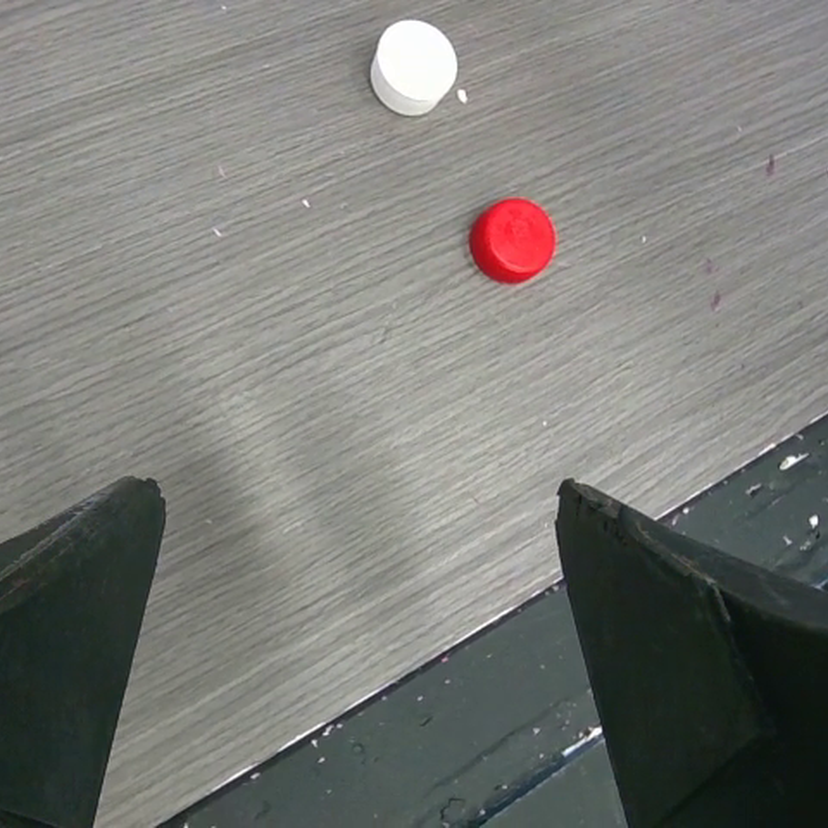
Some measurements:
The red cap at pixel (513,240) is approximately thirty-three millimetres in width.
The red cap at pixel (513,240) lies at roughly two hundred fifty-seven millimetres from the camera.
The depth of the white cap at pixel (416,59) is two hundred fifty-one millimetres.
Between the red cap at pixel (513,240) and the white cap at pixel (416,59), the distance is seventy-six millimetres.
